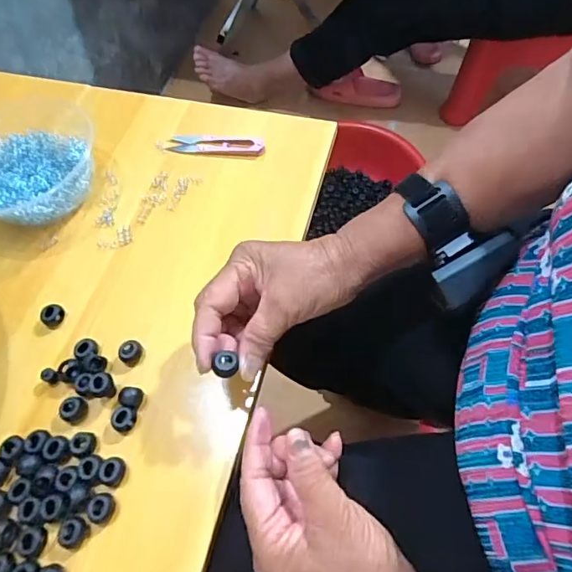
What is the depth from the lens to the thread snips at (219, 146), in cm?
50.2
